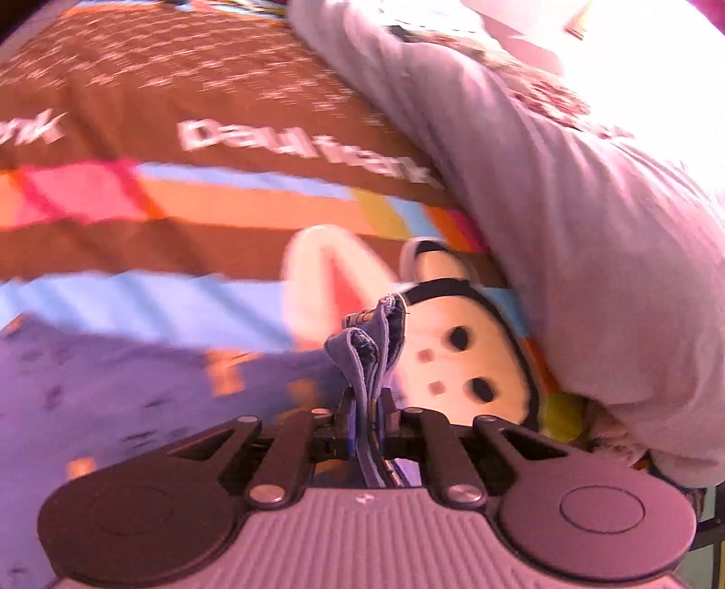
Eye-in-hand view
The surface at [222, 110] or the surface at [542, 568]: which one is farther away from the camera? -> the surface at [222, 110]
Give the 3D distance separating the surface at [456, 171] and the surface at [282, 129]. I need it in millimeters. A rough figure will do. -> 291 mm
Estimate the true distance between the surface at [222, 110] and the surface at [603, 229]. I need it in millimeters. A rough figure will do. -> 531 mm
